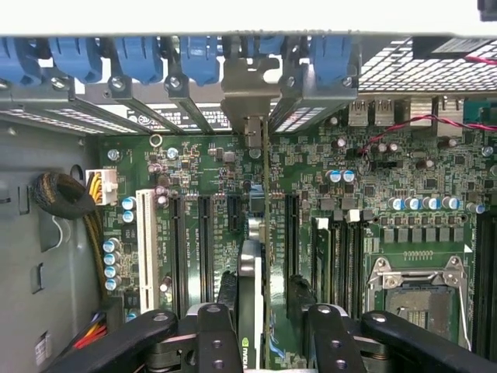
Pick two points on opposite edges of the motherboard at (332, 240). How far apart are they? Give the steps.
Actual size ~ 27.1 cm
Endpoints: (107, 259), (476, 228)
Apparent size = sqrt((476 - 107)**2 + (259 - 228)**2) = 370 px
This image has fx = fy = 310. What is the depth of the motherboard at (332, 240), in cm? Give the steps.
Distance = focal length * actual size / apparent size = 310 * 27.1 / 370 = 22.7 cm
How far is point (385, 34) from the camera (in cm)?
7.0
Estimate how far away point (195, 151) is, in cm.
21.8
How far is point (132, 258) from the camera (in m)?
0.22
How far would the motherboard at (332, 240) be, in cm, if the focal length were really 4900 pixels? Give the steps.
Distance = focal length * actual size / apparent size = 4900 * 27.1 / 370 = 358.9 cm
